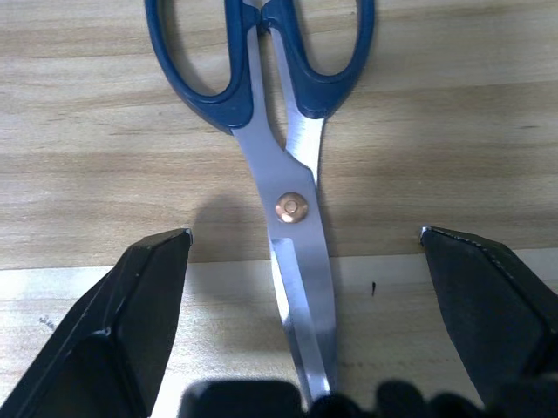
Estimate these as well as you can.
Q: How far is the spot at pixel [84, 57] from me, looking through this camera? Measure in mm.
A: 127 mm
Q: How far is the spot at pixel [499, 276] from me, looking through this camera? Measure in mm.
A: 70 mm
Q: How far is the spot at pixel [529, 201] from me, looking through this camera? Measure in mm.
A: 108 mm
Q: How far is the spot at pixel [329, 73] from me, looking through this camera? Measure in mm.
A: 119 mm
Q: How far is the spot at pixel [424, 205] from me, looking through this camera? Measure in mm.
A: 108 mm
